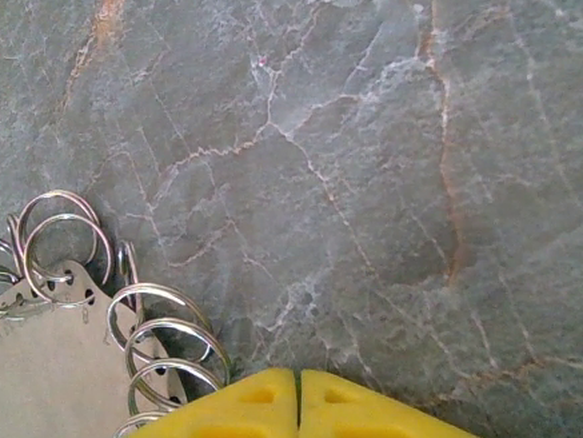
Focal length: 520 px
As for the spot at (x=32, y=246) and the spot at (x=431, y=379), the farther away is the spot at (x=32, y=246).
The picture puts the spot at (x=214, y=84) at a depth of 0.105m.
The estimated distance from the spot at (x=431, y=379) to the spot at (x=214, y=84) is 0.068m.
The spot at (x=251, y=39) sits 0.098m from the camera.
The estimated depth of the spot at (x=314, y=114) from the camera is 0.091m.
